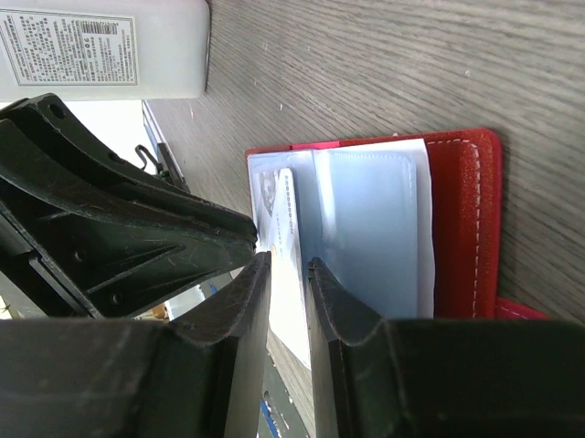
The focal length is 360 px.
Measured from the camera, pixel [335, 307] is 89 mm away.
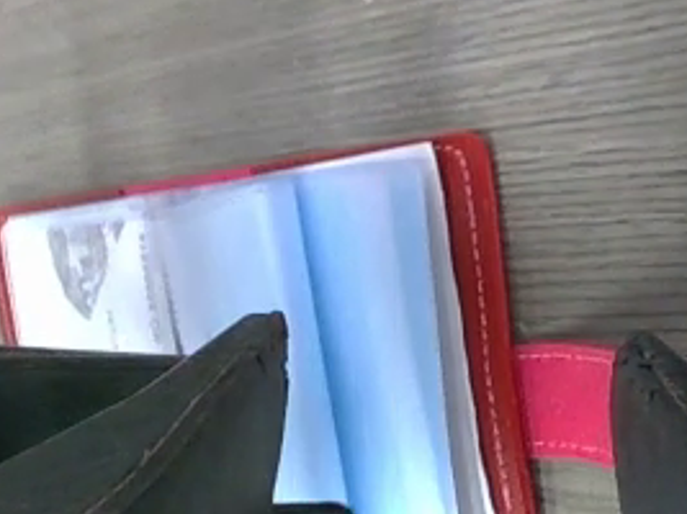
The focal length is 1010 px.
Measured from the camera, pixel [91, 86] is 253 mm away.
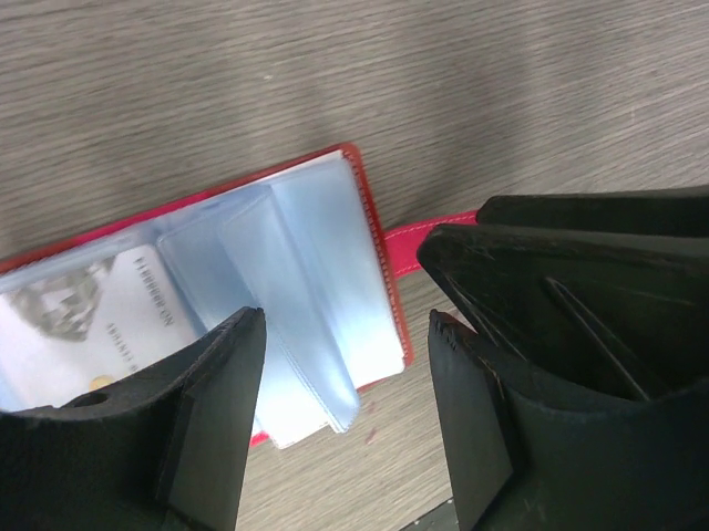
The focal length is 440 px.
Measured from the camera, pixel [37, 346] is 137 mm away.
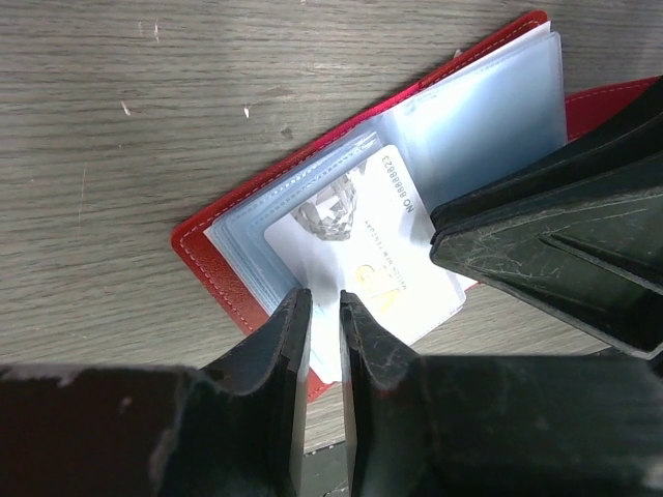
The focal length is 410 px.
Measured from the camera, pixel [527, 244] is 134 mm away.
